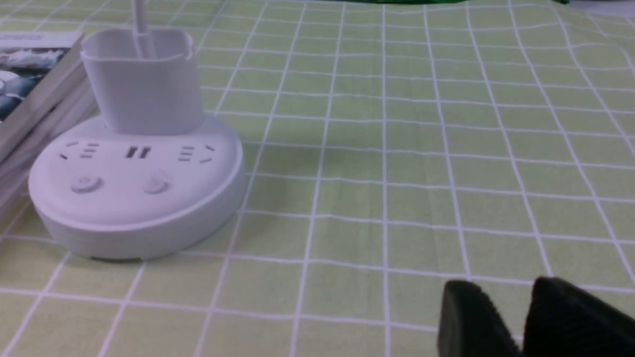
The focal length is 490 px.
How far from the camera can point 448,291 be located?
0.10 meters

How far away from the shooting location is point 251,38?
55.0 cm

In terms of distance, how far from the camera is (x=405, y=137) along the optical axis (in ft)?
1.35

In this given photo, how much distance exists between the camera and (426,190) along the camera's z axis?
14.07 inches

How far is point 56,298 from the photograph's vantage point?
0.916 feet

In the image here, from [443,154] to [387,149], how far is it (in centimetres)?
4.5

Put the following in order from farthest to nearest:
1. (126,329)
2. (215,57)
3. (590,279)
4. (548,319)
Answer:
(215,57)
(590,279)
(126,329)
(548,319)

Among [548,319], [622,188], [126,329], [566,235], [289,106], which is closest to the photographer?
[548,319]

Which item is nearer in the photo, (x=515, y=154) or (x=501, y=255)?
(x=501, y=255)

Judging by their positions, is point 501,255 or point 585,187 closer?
point 501,255

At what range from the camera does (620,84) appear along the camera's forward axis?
0.49 m

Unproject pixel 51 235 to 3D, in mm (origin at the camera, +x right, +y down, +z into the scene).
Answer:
(-169, 37, 314)

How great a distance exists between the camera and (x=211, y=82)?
18.59 inches

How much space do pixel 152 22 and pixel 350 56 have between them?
9.32 inches

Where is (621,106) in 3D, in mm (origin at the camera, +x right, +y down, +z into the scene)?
(284, -68, 454)

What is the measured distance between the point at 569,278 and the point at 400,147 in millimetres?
159

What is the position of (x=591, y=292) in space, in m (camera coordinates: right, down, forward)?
(0.164, 0.068, 0.289)

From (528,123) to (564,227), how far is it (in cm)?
12.9

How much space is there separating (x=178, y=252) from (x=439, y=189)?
189 mm

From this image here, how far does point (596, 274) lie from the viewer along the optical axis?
30.0 cm

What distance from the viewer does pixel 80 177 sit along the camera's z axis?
1.010ft

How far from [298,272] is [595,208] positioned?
0.719 ft

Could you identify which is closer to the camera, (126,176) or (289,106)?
(126,176)
